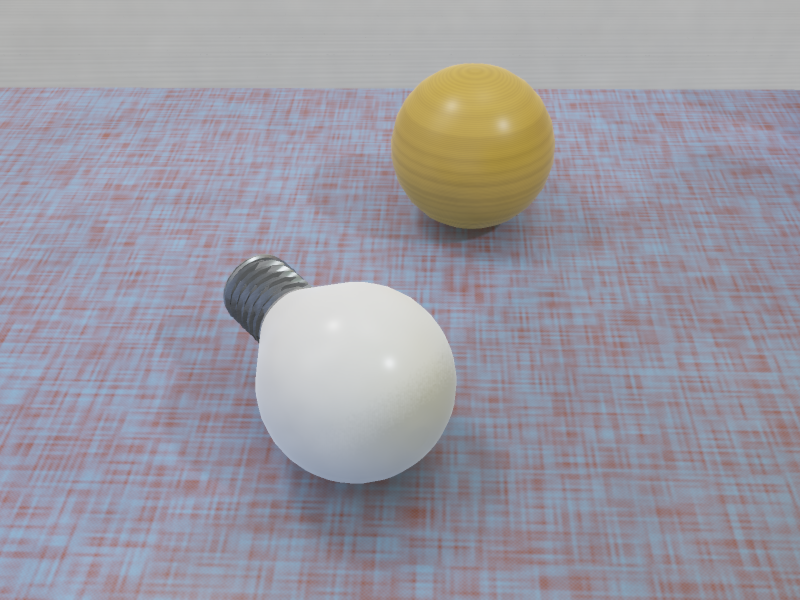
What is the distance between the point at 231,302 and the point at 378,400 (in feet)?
0.258

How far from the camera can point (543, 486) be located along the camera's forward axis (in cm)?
28.3

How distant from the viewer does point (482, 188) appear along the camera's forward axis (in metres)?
0.356

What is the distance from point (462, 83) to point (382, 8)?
44.6 cm

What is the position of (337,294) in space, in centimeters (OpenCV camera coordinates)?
(-1.8, -0.2, 26.4)

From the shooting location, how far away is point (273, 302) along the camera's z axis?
0.964ft

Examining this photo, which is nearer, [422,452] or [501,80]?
[422,452]

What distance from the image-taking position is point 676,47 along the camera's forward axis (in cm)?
78.1

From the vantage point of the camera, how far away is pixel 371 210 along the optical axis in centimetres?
40.8

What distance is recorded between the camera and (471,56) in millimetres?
794

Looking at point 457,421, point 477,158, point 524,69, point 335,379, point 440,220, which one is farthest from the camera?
point 524,69

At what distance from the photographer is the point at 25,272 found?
0.376m

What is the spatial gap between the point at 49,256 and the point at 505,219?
0.188m

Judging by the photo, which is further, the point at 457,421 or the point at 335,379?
the point at 457,421

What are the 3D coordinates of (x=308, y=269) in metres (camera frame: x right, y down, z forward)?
(-0.037, -0.012, 0.374)

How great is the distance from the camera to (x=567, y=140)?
45.5 cm

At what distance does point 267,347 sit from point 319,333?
0.020m
